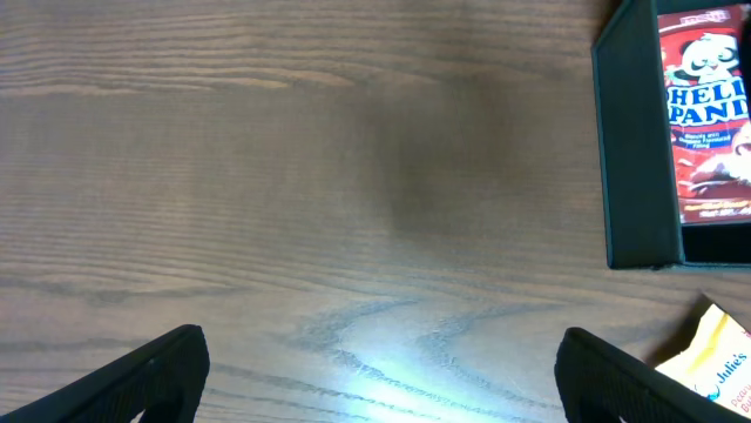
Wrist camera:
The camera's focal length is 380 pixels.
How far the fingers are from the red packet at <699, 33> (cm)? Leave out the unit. 29
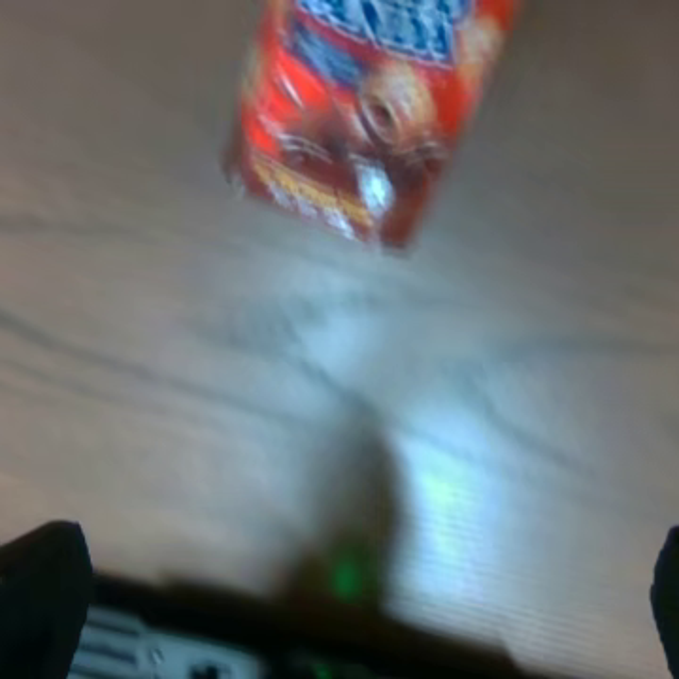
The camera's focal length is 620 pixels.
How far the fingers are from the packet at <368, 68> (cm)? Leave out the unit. 15
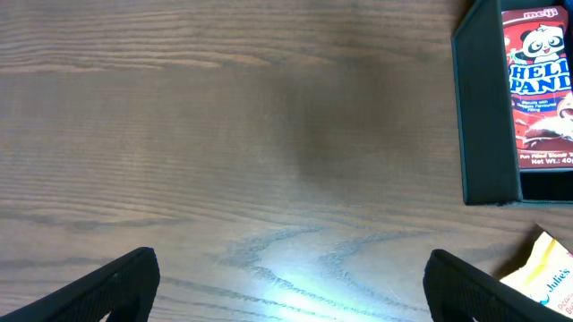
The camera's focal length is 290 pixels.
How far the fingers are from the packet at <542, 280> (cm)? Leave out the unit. 28
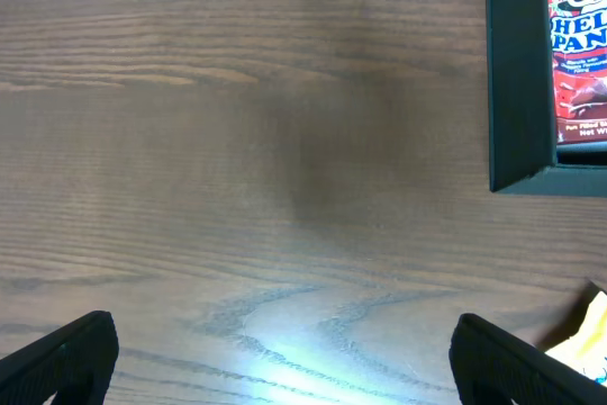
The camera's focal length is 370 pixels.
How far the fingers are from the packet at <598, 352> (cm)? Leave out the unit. 28
